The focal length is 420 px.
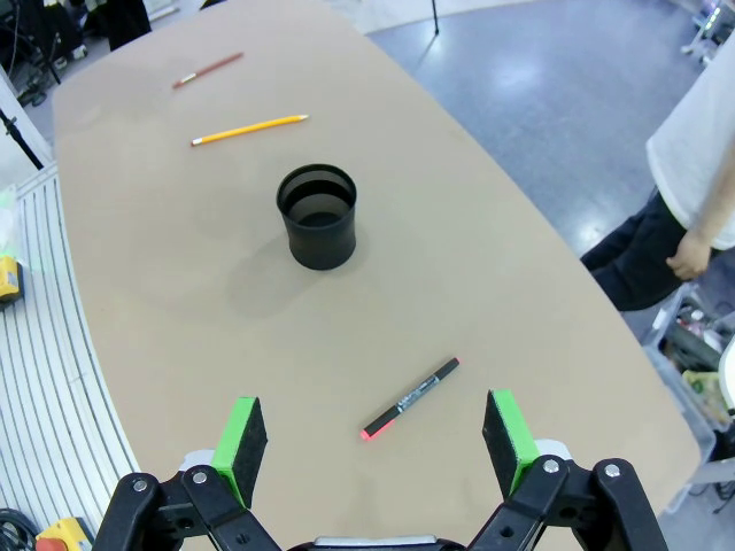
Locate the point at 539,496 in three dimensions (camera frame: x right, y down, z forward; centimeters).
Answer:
(3.9, 4.7, 8.0)

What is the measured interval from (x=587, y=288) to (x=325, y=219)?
13.80 inches

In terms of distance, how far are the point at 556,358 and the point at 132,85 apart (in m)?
0.828

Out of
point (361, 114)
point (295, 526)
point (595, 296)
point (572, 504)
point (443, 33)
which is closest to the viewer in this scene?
point (572, 504)

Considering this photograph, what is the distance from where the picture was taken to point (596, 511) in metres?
0.080

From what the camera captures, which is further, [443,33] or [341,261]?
[443,33]

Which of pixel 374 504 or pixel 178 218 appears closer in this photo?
pixel 374 504

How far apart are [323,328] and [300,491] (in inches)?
7.16

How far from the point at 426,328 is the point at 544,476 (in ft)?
1.260

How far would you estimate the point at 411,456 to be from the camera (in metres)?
0.413

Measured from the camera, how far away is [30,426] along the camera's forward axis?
1.688 ft

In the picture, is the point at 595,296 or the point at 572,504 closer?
the point at 572,504

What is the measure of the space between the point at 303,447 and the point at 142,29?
6.026ft

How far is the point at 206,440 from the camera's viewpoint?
410 mm

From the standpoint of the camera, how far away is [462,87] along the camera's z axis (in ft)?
6.556

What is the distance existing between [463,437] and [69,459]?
595mm

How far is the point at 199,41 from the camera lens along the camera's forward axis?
2.220 ft

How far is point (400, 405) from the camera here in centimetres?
42.5

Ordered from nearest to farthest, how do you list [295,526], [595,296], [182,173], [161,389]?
1. [295,526]
2. [161,389]
3. [595,296]
4. [182,173]

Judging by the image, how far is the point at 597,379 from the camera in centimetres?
44.8

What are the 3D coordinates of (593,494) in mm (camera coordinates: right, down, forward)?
(55, 50, 82)

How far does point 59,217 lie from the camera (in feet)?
2.174

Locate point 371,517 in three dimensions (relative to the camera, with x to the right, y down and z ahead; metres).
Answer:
(0.004, 0.238, 0.387)
